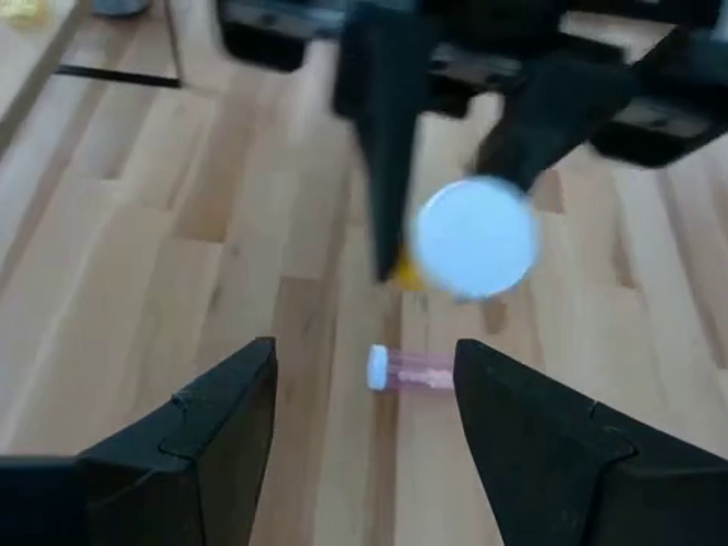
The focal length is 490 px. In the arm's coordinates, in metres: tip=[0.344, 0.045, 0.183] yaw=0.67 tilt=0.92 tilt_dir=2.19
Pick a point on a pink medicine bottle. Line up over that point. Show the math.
Pink medicine bottle: pixel (399, 370)
Where the gripper would land: (326, 499)
Error right in the image: about 0.047 m
Error up in the image: about 0.077 m
Image right, in the arm's axes = (cos(yaw), sin(yaw)) = (cos(0.67), sin(0.67)) = (0.784, 0.621)
Image up, in the arm's axes = (-sin(yaw), cos(yaw)) = (-0.621, 0.784)
Move = error right * image right + error up * image up = 0.047 * (0.784, 0.621) + 0.077 * (-0.621, 0.784) = (-0.011, 0.090) m
Goal = tip + move = (0.344, 0.045) + (-0.011, 0.090) = (0.333, 0.135) m
Distance to move = sqrt((-0.011)^2 + 0.090^2) = 0.091 m
Lined up before the move (within 0.02 m)? 0.091 >= 0.02, so no
